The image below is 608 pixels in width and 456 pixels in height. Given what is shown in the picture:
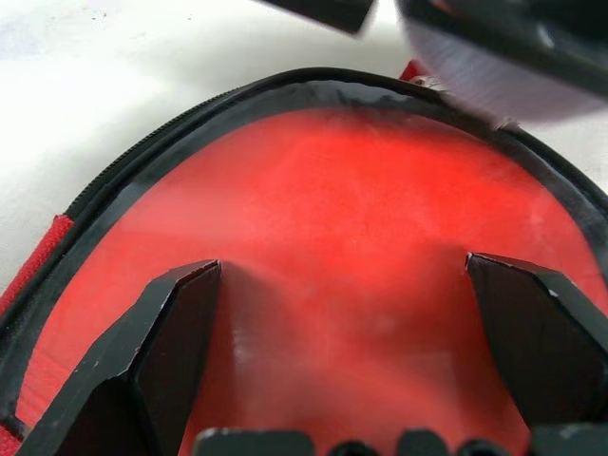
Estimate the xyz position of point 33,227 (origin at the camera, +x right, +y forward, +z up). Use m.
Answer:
(-0.087, 0.121, 0.000)

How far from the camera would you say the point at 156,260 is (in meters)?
0.100

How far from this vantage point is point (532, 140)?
0.408ft

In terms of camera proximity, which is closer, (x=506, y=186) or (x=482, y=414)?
(x=482, y=414)

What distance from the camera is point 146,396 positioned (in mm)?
60

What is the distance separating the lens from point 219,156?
115 mm

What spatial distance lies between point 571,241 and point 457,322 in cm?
4.6

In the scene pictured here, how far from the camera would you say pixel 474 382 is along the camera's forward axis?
0.291 feet

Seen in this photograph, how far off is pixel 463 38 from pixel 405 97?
0.154ft

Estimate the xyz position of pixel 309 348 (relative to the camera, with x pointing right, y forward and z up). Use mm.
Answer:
(3, 94, -31)

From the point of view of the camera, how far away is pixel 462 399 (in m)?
0.087

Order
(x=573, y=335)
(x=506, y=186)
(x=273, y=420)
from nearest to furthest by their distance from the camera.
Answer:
1. (x=573, y=335)
2. (x=273, y=420)
3. (x=506, y=186)

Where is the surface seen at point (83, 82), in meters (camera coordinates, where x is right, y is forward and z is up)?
(-0.089, 0.153, 0.060)

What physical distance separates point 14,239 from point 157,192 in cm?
5.4

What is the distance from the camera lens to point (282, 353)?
0.093 meters

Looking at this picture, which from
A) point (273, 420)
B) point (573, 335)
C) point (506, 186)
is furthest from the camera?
point (506, 186)

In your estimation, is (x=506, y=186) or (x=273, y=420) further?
(x=506, y=186)

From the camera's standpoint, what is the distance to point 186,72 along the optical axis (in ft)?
0.501

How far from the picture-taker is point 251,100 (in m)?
0.124

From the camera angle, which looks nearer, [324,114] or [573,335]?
[573,335]

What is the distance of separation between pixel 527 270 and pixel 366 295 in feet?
0.127

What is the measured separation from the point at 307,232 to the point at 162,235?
4.0 cm

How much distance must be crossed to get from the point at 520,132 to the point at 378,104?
0.049 m
